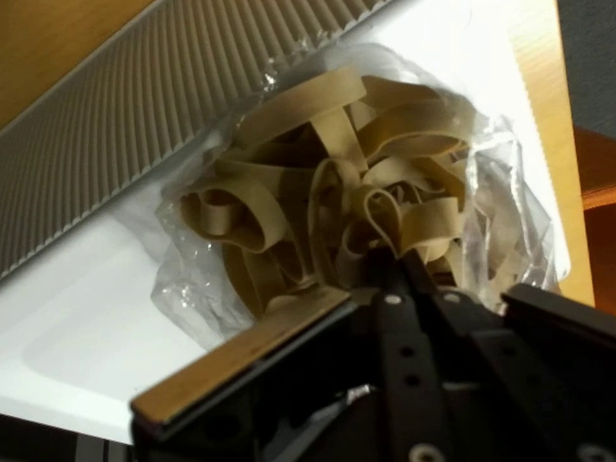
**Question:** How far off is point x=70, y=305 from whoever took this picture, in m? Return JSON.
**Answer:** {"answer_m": 0.249}

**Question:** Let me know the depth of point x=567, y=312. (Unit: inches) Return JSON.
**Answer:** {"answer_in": 4.4}

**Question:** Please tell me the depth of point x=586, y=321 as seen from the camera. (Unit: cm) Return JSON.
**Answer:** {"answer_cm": 10.7}

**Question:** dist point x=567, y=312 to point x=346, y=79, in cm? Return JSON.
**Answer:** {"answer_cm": 10.3}

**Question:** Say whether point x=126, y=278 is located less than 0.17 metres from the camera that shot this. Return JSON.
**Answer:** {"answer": false}

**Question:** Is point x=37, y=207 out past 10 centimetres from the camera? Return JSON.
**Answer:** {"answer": true}

